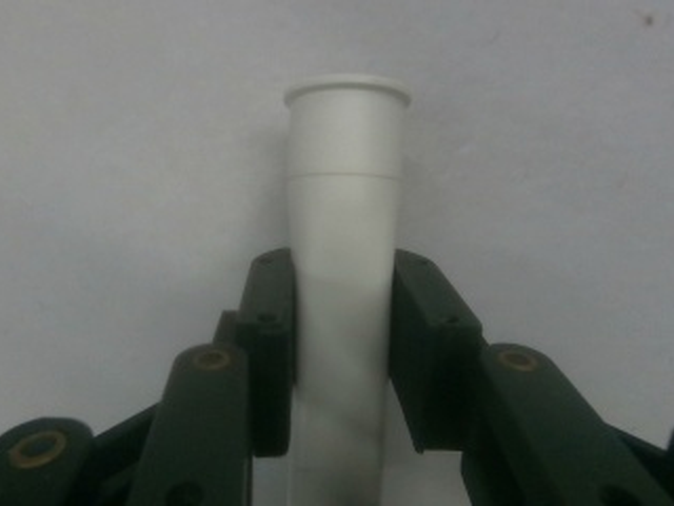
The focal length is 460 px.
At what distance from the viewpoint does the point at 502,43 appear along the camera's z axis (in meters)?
0.125

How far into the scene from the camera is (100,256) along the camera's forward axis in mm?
114

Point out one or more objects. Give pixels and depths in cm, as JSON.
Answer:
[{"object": "white table", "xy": [11, 157], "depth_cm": 11.2}, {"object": "white tube", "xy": [346, 251], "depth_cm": 7.6}]

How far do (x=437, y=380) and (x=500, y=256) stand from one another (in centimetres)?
6.4

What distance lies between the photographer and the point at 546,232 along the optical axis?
0.126 metres

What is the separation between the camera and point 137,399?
0.115 metres

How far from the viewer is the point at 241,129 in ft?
0.388

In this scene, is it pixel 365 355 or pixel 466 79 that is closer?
pixel 365 355

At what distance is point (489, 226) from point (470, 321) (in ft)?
0.198

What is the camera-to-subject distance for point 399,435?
0.117 m

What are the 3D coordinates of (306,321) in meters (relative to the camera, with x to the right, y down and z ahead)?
(-0.005, 0.012, 0.078)

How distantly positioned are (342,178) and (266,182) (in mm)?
48

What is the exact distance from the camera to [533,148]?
0.126 metres

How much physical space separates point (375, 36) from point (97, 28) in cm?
7.3

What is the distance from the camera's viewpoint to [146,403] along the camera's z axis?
11.5 centimetres

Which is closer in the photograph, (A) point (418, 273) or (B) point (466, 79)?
(A) point (418, 273)

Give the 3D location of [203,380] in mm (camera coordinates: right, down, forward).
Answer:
(-18, 17, 61)
